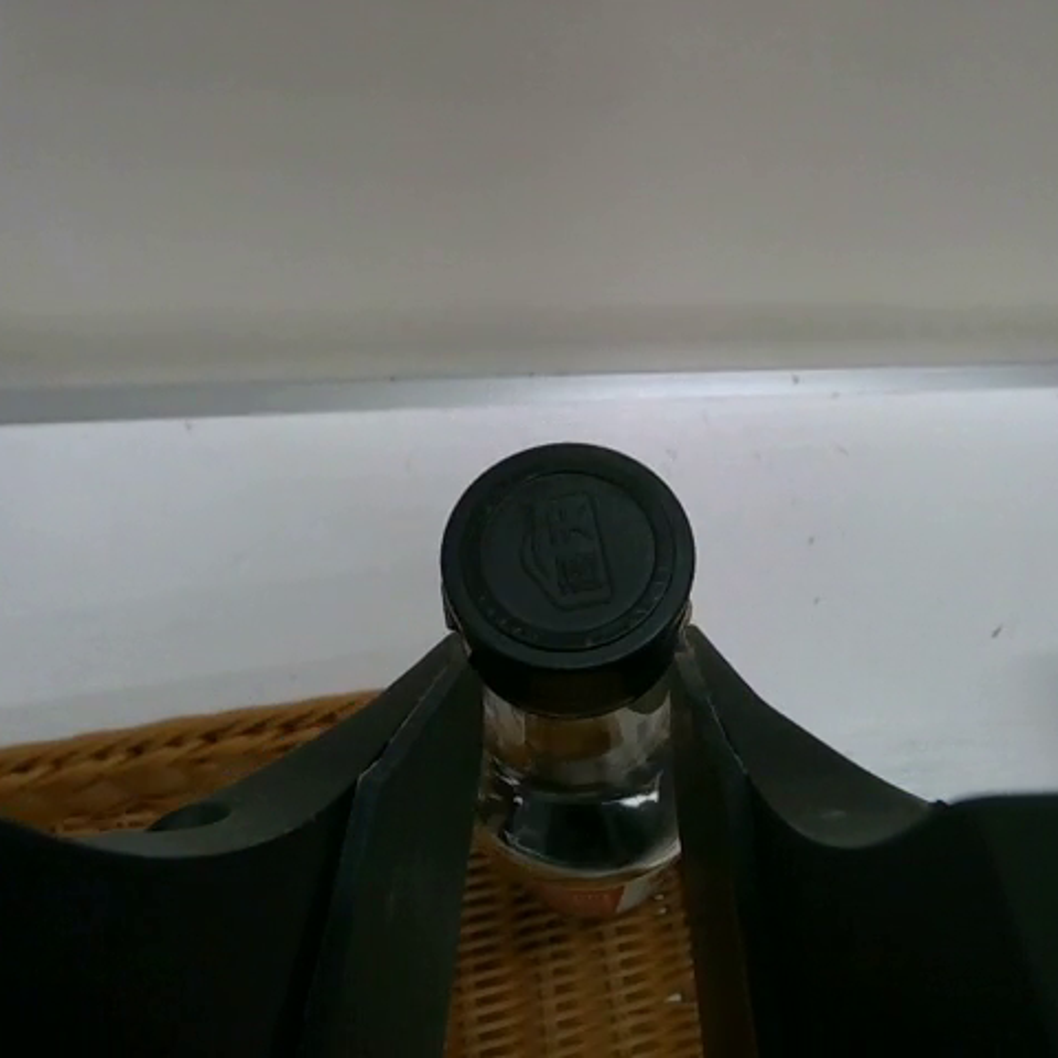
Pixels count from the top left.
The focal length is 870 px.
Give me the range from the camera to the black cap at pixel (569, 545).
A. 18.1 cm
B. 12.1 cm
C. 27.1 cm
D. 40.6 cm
B.
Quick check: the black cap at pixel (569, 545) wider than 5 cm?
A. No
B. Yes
A.
